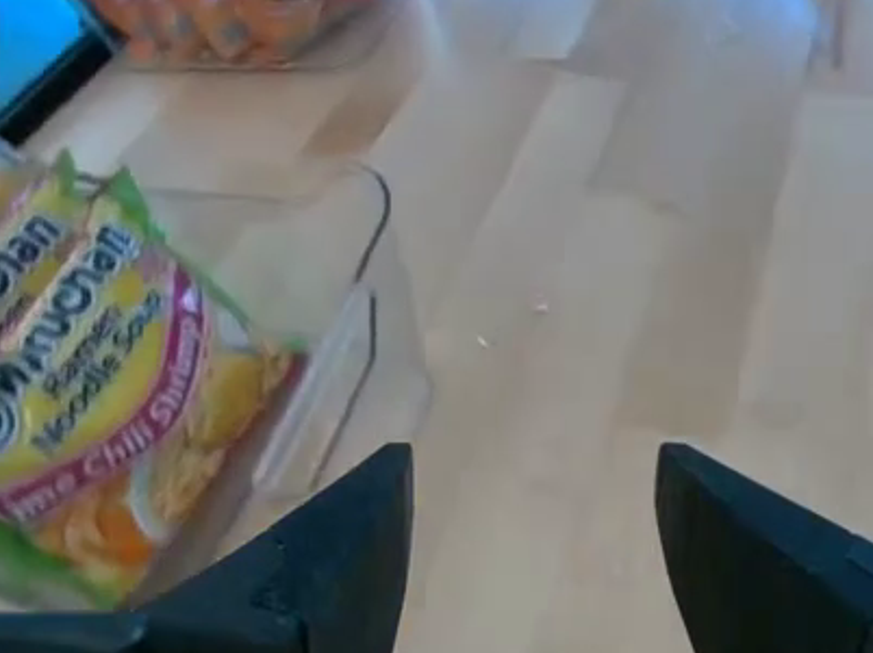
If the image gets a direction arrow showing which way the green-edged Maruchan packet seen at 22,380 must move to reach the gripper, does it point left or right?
right

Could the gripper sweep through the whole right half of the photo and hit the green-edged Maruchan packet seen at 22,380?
no

